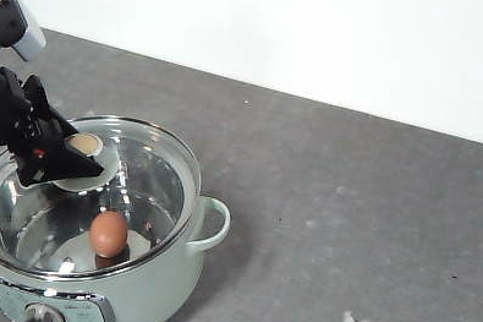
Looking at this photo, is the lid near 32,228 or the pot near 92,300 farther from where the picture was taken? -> The lid
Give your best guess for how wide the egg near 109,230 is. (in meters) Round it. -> ~0.04 m
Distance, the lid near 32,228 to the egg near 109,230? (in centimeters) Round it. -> ~10 cm
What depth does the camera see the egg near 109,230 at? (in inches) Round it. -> ~24 in
